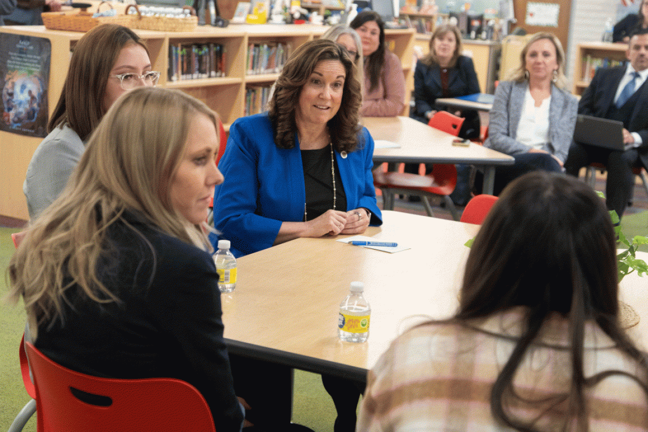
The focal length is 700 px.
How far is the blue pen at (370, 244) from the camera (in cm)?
244.3
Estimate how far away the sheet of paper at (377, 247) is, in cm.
248.6
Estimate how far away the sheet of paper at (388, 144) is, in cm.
427.7
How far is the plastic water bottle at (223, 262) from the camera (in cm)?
192.3
